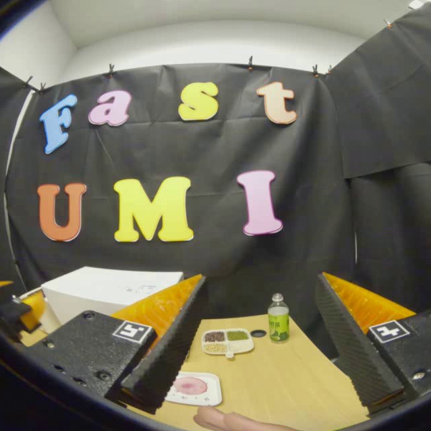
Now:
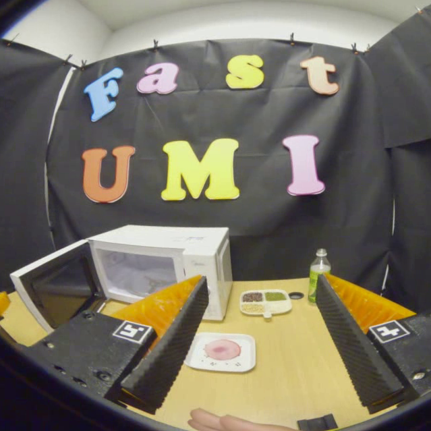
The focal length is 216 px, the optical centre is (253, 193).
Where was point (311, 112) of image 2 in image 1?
[267, 145]
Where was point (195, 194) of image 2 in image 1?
[148, 236]
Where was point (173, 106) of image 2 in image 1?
[124, 140]
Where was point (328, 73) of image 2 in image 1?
[286, 100]
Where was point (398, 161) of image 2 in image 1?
[359, 192]
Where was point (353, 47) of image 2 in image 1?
[313, 69]
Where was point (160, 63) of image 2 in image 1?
[113, 91]
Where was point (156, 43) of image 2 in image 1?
[111, 68]
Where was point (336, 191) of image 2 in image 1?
[294, 227]
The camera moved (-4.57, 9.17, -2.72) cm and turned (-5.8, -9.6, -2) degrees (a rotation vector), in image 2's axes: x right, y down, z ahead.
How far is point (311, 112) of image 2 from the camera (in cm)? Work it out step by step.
Match in image 1: (267, 145)
Lens distortion: too large to triangulate
Estimated depth ≈ 92.1 cm
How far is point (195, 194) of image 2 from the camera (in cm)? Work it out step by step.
Match in image 1: (148, 236)
Lens distortion: too large to triangulate
Estimated depth ≈ 89.4 cm
